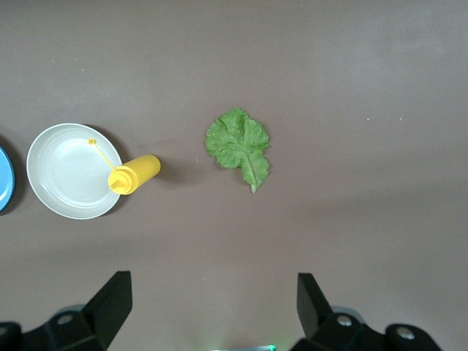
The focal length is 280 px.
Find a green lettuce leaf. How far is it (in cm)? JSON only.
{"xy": [239, 143], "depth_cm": 56.0}
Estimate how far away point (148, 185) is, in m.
0.599
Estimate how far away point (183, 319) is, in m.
0.665
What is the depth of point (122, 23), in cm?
53.3
